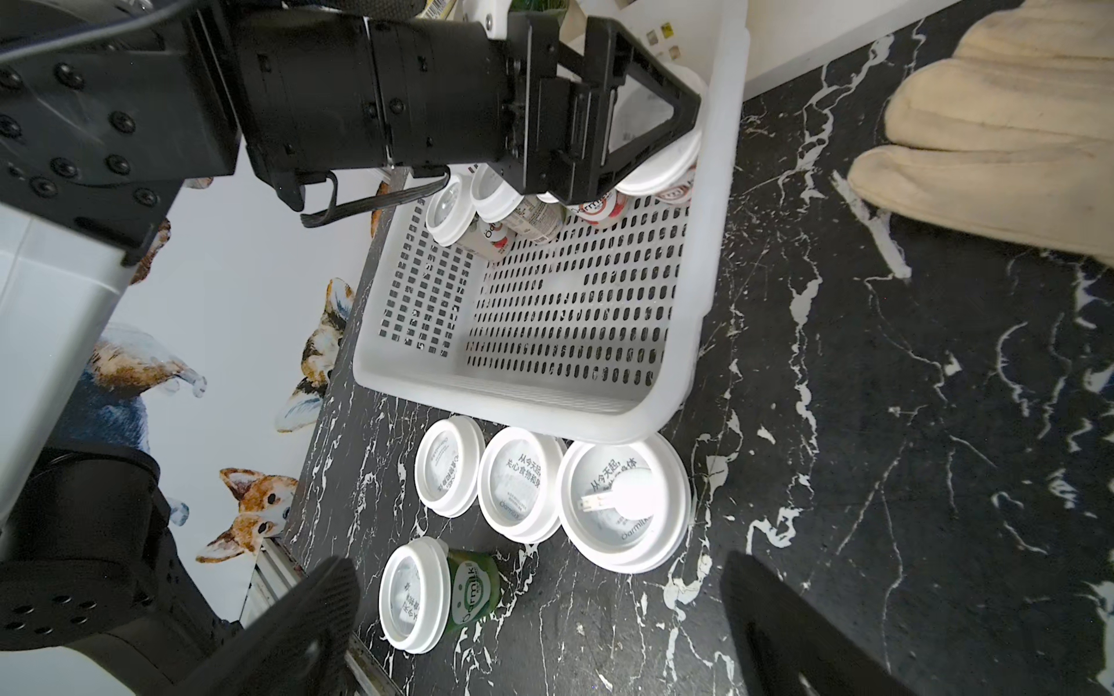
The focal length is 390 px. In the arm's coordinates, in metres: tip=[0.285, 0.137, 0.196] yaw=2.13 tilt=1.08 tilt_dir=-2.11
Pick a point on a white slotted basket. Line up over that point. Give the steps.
White slotted basket: pixel (551, 341)
Where the gripper would land: (750, 561)
Offset right in the picture: about -0.134 m
Offset up in the picture: about 0.168 m
Picture right, in the arm's axes = (cos(yaw), sin(yaw)) = (cos(2.13), sin(2.13)) = (-0.531, 0.848)
Picture up, in the arm's axes = (-sin(yaw), cos(yaw)) = (-0.848, -0.531)
Move = offset right * picture right + offset up * picture up = -0.134 * (-0.531, 0.848) + 0.168 * (-0.848, -0.531) = (-0.071, -0.203) m
Goal = tip + move = (0.285, 0.137) + (-0.071, -0.203) = (0.214, -0.066) m
Length of the move = sqrt((-0.071)^2 + (-0.203)^2) = 0.215 m
Lined up before moving (within 0.02 m)? 0.215 >= 0.02, so no
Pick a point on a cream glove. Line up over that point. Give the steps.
Cream glove: pixel (999, 119)
Where the gripper would land: (750, 561)
Offset right in the picture: about 0.159 m
Offset up in the picture: about 0.190 m
Picture right, in the arm's axes = (cos(yaw), sin(yaw)) = (cos(2.13), sin(2.13)) = (-0.531, 0.848)
Picture up, in the arm's axes = (-sin(yaw), cos(yaw)) = (-0.848, -0.531)
Move = offset right * picture right + offset up * picture up = 0.159 * (-0.531, 0.848) + 0.190 * (-0.848, -0.531) = (-0.246, 0.034) m
Goal = tip + move = (0.285, 0.137) + (-0.246, 0.034) = (0.039, 0.171) m
Length of the move = sqrt((-0.246)^2 + 0.034^2) = 0.248 m
Lined up before moving (within 0.02 m)? 0.248 >= 0.02, so no
